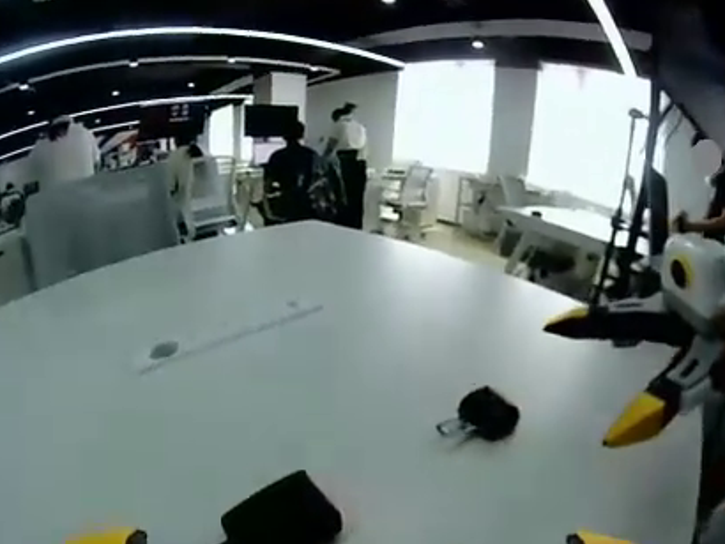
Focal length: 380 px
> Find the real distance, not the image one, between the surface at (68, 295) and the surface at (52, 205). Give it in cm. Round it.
35 cm
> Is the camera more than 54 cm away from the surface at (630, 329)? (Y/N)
N
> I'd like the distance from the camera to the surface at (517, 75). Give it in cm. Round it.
410 cm
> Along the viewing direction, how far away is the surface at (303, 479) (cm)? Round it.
23 cm
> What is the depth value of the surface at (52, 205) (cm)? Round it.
76 cm
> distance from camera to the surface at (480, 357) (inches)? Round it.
18 in
